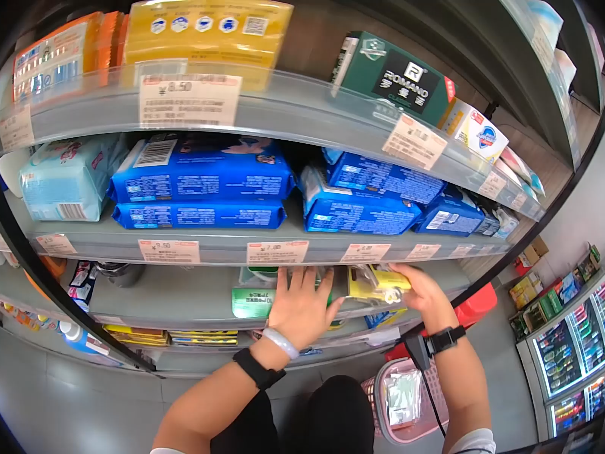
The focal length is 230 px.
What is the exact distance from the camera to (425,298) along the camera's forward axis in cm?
34.8

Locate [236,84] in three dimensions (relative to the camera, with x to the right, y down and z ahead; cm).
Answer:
(-3.4, -7.3, 9.9)

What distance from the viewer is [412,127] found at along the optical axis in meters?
0.14

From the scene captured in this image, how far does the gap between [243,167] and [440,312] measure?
1.197 feet

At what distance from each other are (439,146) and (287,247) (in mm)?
156

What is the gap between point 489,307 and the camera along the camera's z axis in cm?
64.9

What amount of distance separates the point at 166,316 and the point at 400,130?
383mm

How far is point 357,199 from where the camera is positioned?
223 mm

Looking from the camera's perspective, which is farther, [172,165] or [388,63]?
[172,165]

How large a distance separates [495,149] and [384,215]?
0.584ft

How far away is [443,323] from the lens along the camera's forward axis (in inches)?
12.24

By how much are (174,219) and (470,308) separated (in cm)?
88.1

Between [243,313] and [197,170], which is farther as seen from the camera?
[243,313]

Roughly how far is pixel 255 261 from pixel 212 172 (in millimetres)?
91

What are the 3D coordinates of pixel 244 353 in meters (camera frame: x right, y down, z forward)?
(-0.081, 0.172, 0.279)

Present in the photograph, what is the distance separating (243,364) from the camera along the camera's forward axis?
260 millimetres

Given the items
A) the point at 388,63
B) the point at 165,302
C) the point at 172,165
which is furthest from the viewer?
the point at 165,302

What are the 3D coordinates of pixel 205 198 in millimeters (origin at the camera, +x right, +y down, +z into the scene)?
(-78, -24, 175)

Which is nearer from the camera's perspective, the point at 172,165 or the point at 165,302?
the point at 172,165

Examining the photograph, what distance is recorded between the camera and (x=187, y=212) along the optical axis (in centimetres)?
17.8

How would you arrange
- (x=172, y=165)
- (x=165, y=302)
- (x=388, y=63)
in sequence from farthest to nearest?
(x=165, y=302), (x=172, y=165), (x=388, y=63)

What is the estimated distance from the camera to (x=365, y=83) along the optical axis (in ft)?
0.46

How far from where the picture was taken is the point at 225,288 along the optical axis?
339 mm
